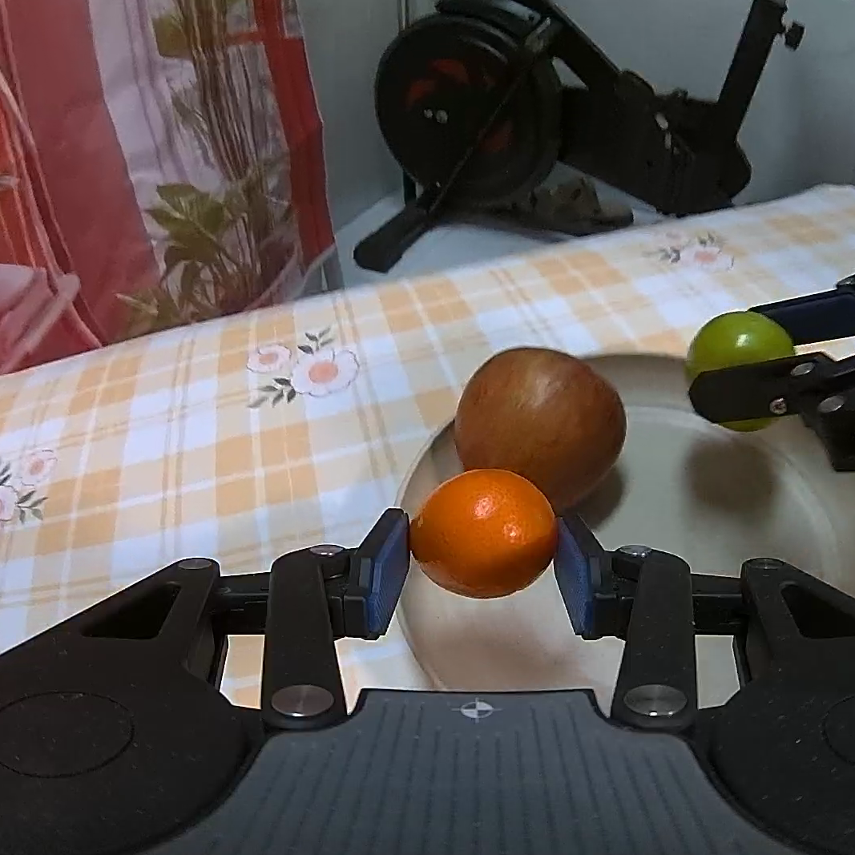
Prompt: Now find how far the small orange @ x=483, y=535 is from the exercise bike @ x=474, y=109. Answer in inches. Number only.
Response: 48.2

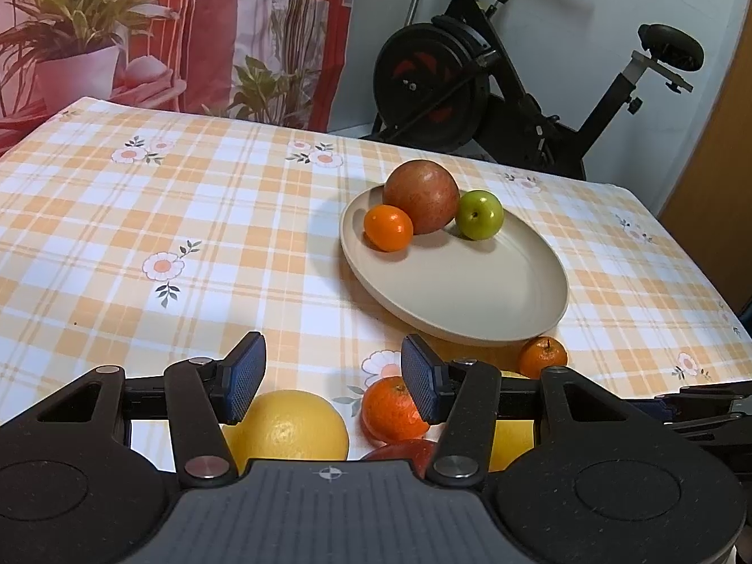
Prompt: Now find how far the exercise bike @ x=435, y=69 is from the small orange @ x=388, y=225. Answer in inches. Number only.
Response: 46.6

